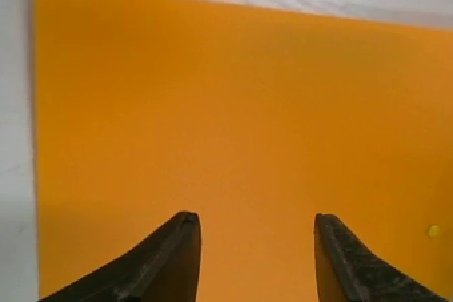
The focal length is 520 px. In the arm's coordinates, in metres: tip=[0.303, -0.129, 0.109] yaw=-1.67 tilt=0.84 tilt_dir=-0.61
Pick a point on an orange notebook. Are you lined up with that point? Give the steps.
Orange notebook: pixel (256, 119)
Spot straight below the gripper: (165, 171)
Offset right in the picture ≈ 0.043 m
Offset up in the picture ≈ 0.021 m
Picture right, in the arm's axes = (cos(yaw), sin(yaw)) = (cos(-1.67), sin(-1.67)) = (-0.099, -0.995)
Picture up, in the arm's axes = (-sin(yaw), cos(yaw)) = (0.995, -0.099)
Move = offset right × picture right + offset up × picture up = 0.043 × (-0.099, -0.995) + 0.021 × (0.995, -0.099) = (0.017, -0.045) m
New position = tip + move = (0.303, -0.129) + (0.017, -0.045) = (0.320, -0.174) m
Distance to move = √(0.017² + (-0.045)²) = 0.048 m
Lined up (within 0.02 m)? 0.048 ≥ 0.02, so no
